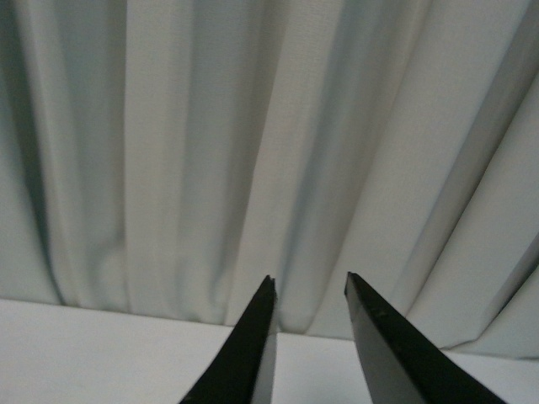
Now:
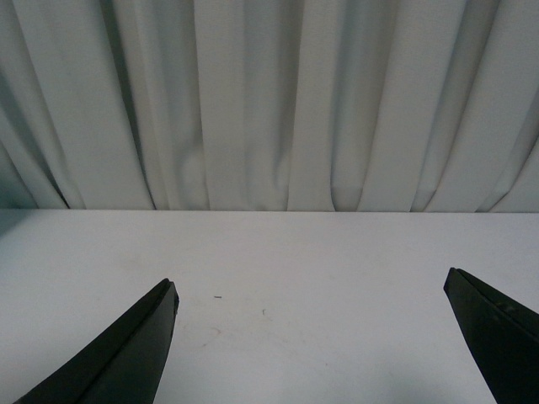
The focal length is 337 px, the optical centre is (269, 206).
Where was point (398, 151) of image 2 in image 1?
hidden
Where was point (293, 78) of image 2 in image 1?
[245, 195]
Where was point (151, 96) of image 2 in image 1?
[58, 190]
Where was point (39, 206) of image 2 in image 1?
out of view
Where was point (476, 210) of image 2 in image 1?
hidden
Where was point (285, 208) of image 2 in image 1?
[222, 322]
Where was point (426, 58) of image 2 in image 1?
[407, 207]
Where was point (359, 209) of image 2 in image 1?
[308, 333]
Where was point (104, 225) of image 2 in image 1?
out of view
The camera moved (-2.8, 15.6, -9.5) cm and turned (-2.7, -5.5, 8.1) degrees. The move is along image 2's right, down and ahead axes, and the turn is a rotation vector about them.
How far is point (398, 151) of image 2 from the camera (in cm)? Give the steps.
In image 1: hidden, so can't triangulate
Estimated depth ≈ 52.2 cm
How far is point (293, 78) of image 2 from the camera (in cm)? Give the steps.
In image 1: (245, 195)
Lens distortion: small
Corrected for the turn = (245, 195) rotated by (2.7, 5.5, -8.1) degrees = (275, 180)
Disparity in y = 180 - 78 = 102 px
Pixels from centre = 180 - 206 = -26 px
Depth = (focal length * move down - pixels from centre * move ahead) / disparity = (337 * 15.6 - (-26) * (-9.5)) / 102 = (5257.2 - 247) / 102 = 5010.2 / 102 = 49.1 cm
